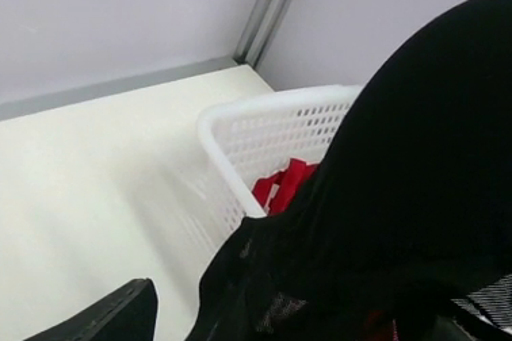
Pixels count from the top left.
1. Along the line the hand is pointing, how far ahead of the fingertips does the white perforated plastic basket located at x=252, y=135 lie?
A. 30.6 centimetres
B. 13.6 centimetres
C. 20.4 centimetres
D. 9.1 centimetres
A
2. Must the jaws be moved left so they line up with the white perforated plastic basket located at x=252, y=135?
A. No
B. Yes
B
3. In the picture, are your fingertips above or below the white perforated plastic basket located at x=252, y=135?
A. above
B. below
B
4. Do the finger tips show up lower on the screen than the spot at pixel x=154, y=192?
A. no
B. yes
B
